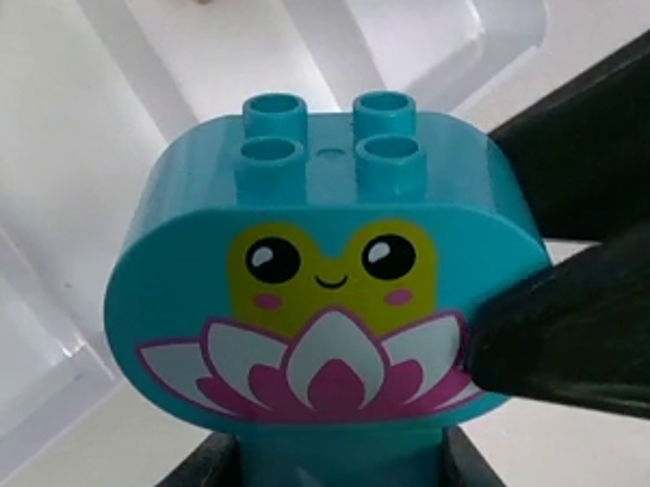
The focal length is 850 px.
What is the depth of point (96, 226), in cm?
31.0
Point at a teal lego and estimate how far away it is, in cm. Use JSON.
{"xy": [310, 260], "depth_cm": 10.7}
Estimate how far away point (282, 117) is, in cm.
11.8
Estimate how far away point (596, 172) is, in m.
0.136
